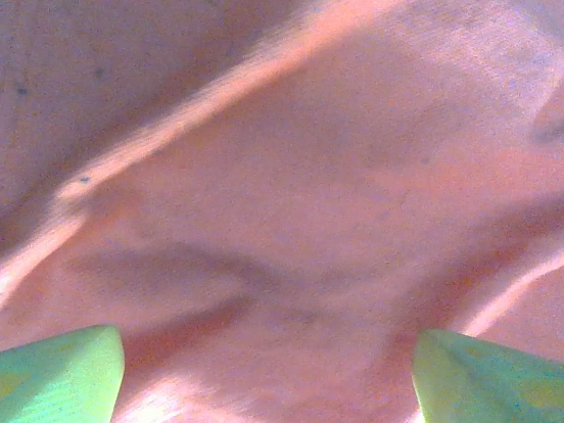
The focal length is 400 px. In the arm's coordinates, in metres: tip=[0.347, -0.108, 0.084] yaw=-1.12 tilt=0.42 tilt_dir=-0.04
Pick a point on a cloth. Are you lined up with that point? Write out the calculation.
Cloth: pixel (273, 167)
Where the gripper would land: (230, 268)
Gap right in the image ~ 0.017 m
Gap up in the image ~ 0.042 m
Image right, in the arm's axes = (cos(yaw), sin(yaw)) = (cos(-1.12), sin(-1.12)) = (0.436, -0.900)
Image up, in the arm's axes = (-sin(yaw), cos(yaw)) = (0.900, 0.436)
Move = gap right * image right + gap up * image up = 0.017 * (0.436, -0.900) + 0.042 * (0.900, 0.436) = (0.045, 0.003) m
New position = tip + move = (0.347, -0.108) + (0.045, 0.003) = (0.392, -0.105) m
Distance to move = sqrt(0.045**2 + 0.003**2) = 0.045 m
Lined up (within 0.02 m)? 0.045 >= 0.02, so no
